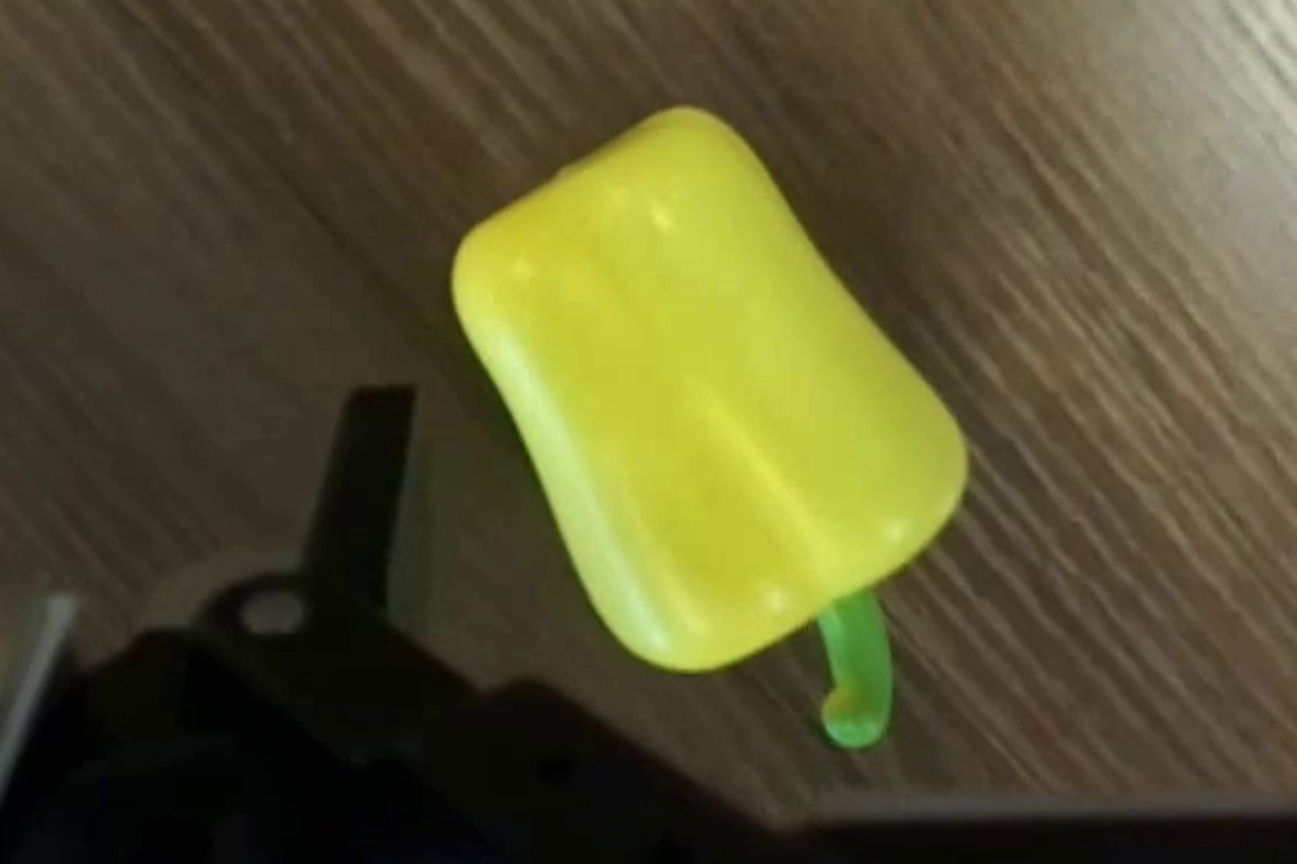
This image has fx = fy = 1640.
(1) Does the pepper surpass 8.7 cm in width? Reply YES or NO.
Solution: NO.
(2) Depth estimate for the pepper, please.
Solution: Approx. 17.5 cm.
